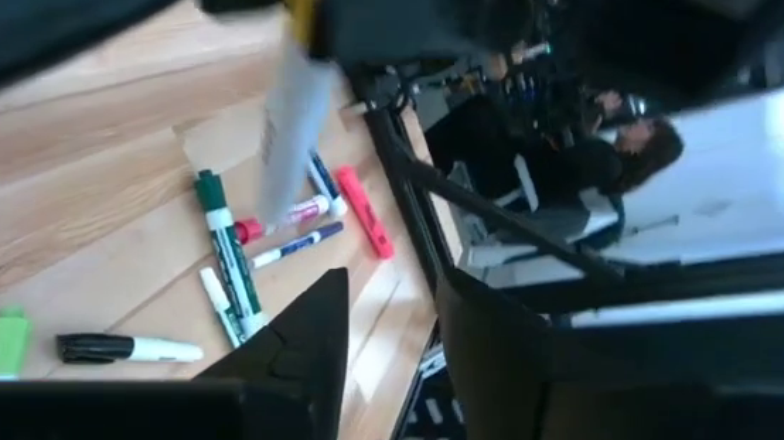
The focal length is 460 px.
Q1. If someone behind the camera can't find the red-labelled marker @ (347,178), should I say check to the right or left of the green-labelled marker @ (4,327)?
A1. Right

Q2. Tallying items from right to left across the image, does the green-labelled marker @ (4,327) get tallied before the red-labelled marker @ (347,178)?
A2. No

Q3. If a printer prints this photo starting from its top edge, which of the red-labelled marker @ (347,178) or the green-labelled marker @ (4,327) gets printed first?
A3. The red-labelled marker

